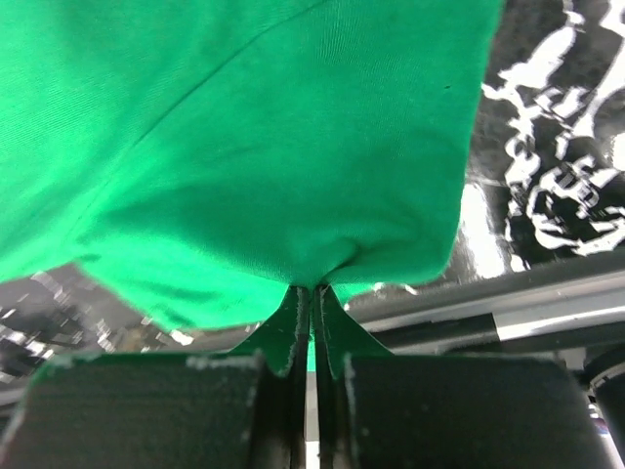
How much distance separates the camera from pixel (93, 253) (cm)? 16.7 cm or so.
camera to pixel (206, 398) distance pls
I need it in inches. 1.3 in, roughly.
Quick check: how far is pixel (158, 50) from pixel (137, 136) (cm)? That's roughly 3.3 cm.
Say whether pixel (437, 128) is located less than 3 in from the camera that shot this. nope
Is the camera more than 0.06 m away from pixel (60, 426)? nope
